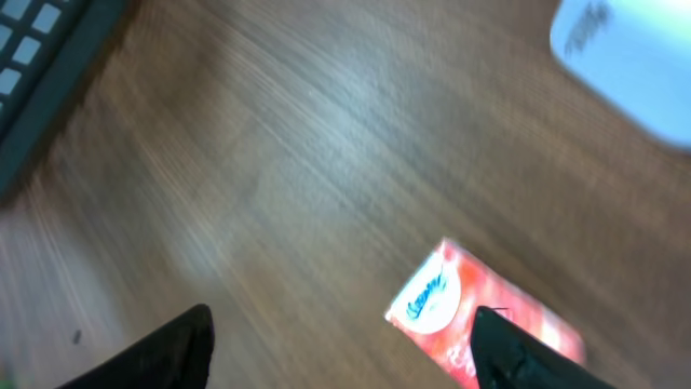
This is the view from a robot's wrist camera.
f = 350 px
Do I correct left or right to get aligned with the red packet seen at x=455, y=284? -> right
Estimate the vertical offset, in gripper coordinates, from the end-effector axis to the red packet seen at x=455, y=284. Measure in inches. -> 1.7 down
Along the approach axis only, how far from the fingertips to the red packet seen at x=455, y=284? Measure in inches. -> 2.7
